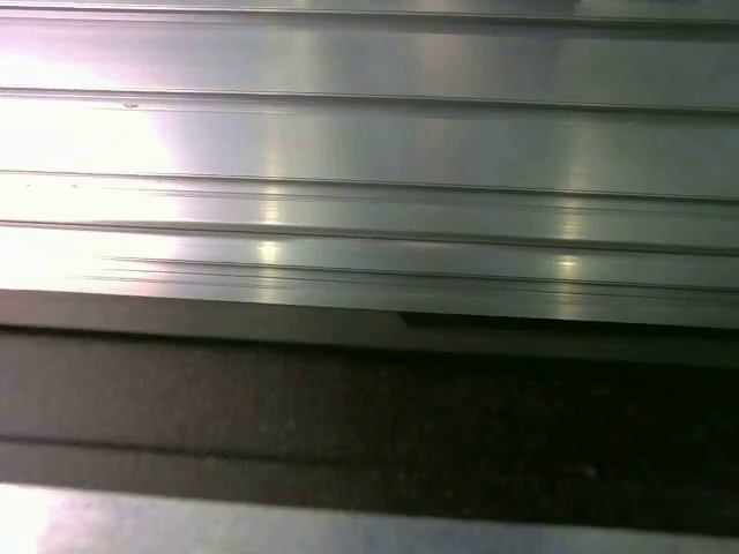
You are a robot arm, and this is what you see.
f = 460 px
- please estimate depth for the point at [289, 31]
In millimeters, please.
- 210mm.
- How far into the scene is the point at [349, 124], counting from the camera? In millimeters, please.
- 222mm.
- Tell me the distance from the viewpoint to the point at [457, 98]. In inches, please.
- 8.3in.
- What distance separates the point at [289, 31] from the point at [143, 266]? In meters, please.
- 0.149m.
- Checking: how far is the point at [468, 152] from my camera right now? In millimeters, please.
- 226mm.
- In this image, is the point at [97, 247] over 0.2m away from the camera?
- Yes.
